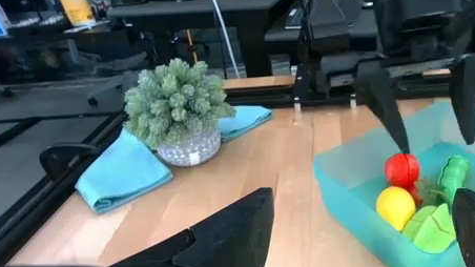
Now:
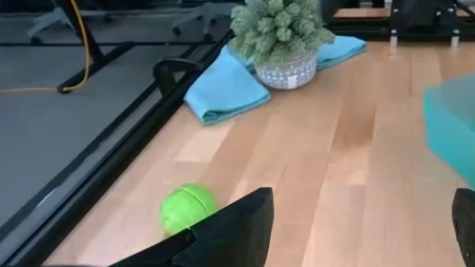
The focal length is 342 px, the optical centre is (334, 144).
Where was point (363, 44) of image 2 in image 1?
[268, 112]
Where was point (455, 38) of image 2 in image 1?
[353, 101]
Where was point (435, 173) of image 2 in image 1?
[333, 237]
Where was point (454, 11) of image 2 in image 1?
[350, 76]
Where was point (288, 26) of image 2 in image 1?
[182, 107]
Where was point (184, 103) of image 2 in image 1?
[75, 191]
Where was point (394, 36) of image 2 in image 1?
[297, 103]
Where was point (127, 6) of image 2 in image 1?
[34, 78]
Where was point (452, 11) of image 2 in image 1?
[348, 77]
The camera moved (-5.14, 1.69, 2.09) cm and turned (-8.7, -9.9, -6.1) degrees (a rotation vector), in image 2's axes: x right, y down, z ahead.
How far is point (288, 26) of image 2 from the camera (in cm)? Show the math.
In image 1: (182, 107)
Lens distortion: small
With the camera's turn undone = (182, 107) rotated by (8.7, 9.9, 6.1) degrees = (252, 44)
Disparity in x = 252 - 288 = -36 px
Pixels from centre = 252 - 334 = -82 px
Depth = (focal length * move right - pixels from centre * move ahead) / disparity = (342 * (-5.14) - (-82) * 2.09) / (-36) = (-1757.88 - (-171.38)) / (-36) = -1586.5 / (-36) = 44.1 cm
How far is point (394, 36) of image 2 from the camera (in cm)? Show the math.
In image 1: (297, 103)
Lens distortion: small
With the camera's turn undone = (297, 103) rotated by (8.7, 9.9, 6.1) degrees = (364, 48)
Disparity in x = 364 - 394 = -30 px
Pixels from centre = 364 - 334 = 30 px
Depth = (focal length * move right - pixels from centre * move ahead) / disparity = (342 * (-5.14) - 30 * 2.09) / (-30) = (-1757.88 - 62.7) / (-30) = -1820.58 / (-30) = 60.7 cm
